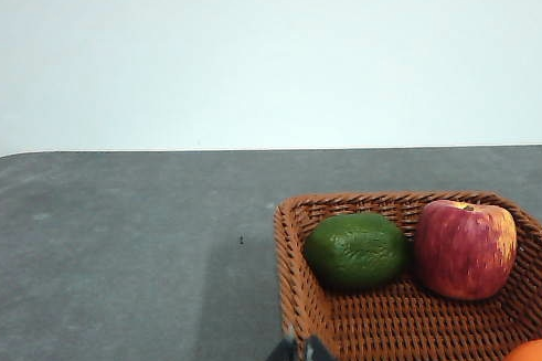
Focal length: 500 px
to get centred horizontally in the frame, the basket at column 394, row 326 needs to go left.
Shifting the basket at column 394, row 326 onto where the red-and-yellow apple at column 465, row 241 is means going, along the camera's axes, 4.7 centimetres right, 5.9 centimetres up and 0.7 centimetres back.
